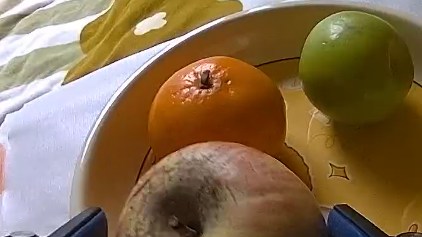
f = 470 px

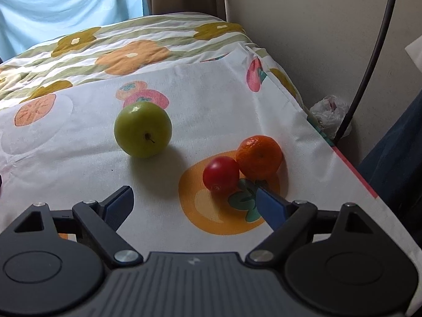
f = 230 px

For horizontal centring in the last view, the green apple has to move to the right.
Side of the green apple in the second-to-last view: right.
